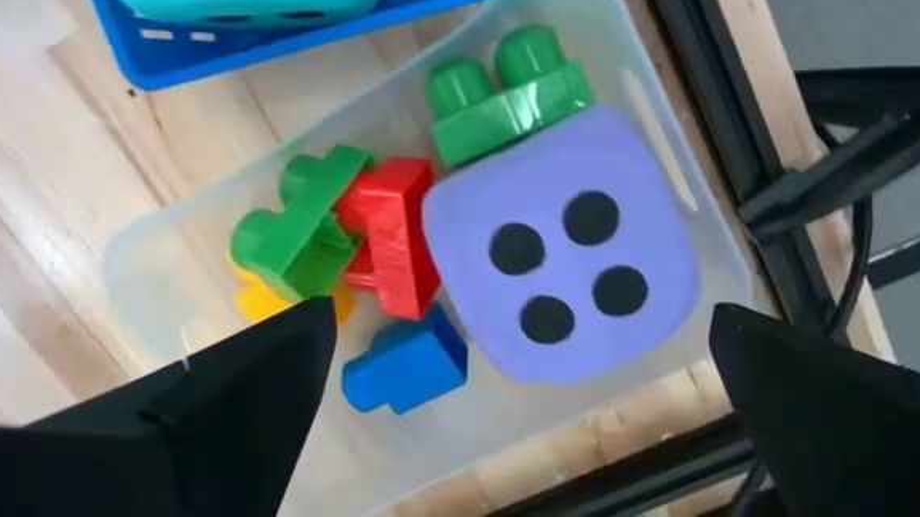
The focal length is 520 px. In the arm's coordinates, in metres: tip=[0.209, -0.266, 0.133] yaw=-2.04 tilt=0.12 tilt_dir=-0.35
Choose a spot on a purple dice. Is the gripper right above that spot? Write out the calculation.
Purple dice: at (556, 228)
Spot straight below the gripper: (513, 247)
Offset right in the image ~ 0.012 m
Offset up in the image ~ 0.006 m
Image right, in the arm's axes = (cos(yaw), sin(yaw)) = (cos(-2.04), sin(-2.04)) = (-0.452, -0.892)
Image up, in the arm's axes = (-sin(yaw), cos(yaw)) = (0.892, -0.452)
Move = offset right * image right + offset up * image up = 0.012 * (-0.452, -0.892) + 0.006 * (0.892, -0.452) = (0.000, -0.013) m
Goal = tip + move = (0.209, -0.266) + (0.000, -0.013) = (0.209, -0.279) m
Length of the move = sqrt(0.000**2 + (-0.013)**2) = 0.013 m
Lined up (within 0.02 m)? 0.013 < 0.02, so yes
